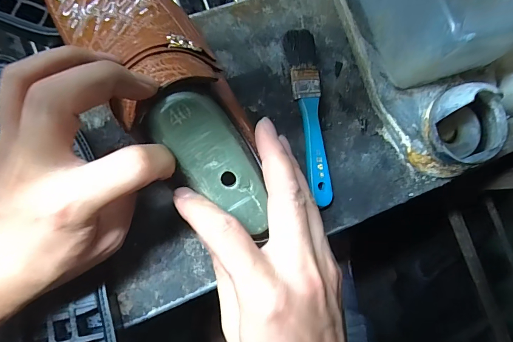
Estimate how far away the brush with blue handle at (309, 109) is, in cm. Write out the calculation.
Edges: (295, 30), (328, 205)
True size ≈ 16.3 cm
Size in the image = √((328 - 295)² + (205 - 30)²) = 178 px
Focal length ≈ 340 px
Distance = focal length · true size / size in the image = 340 · 16.3 / 178 = 31.1 cm
